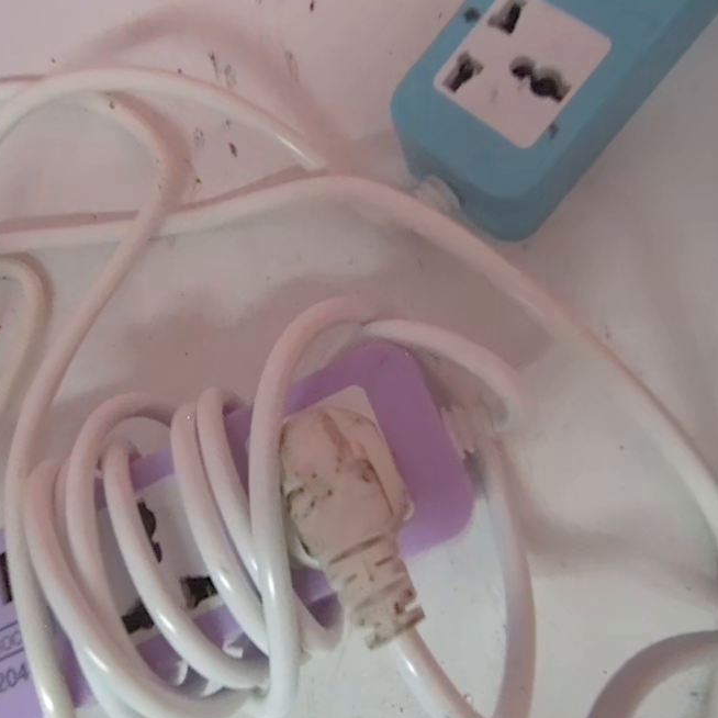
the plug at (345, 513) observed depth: 15.6 cm
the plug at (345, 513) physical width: 2.6 cm
